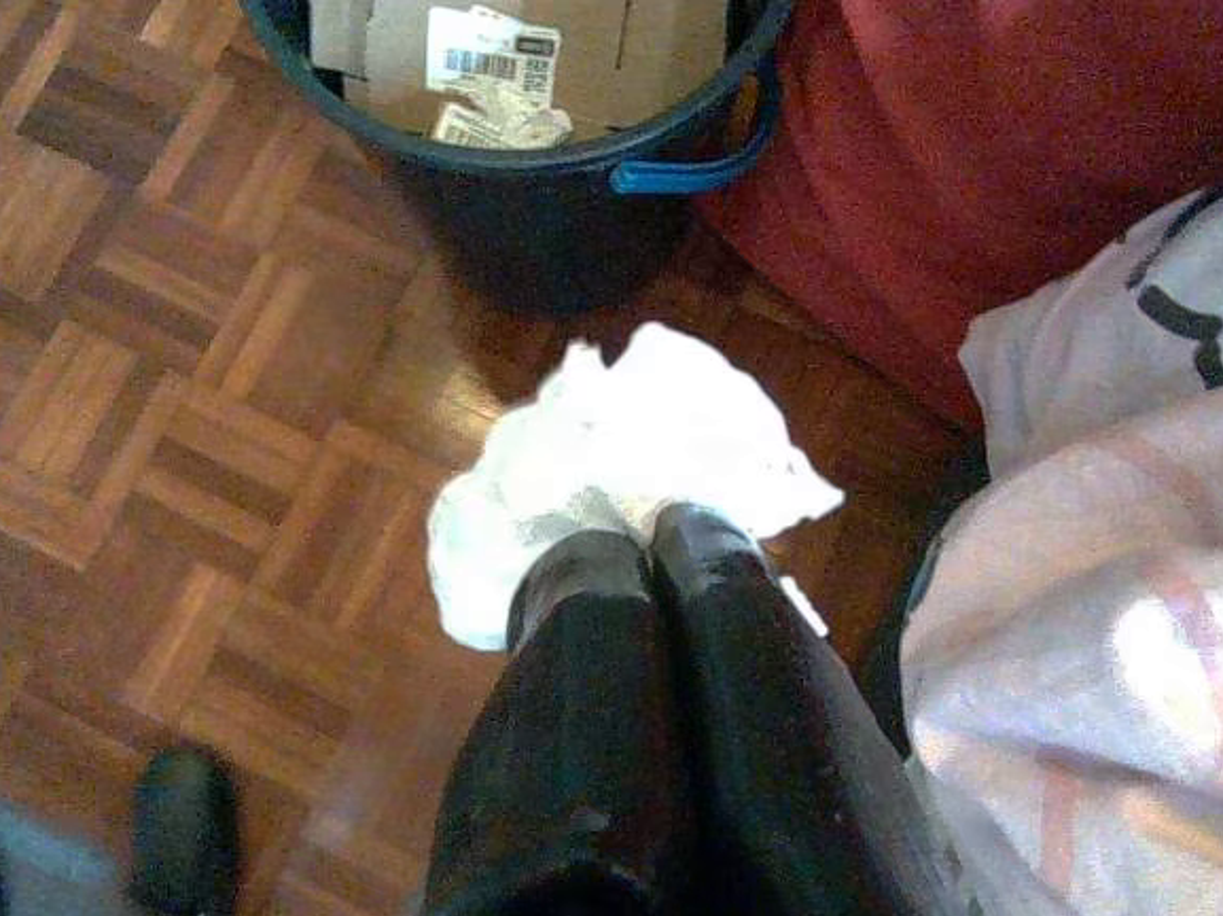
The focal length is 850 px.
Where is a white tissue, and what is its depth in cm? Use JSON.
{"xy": [647, 433], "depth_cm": 10.7}
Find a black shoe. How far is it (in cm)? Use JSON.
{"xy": [185, 821], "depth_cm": 61.9}
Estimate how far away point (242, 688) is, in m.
0.654
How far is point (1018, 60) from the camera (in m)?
0.378
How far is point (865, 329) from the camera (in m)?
0.601
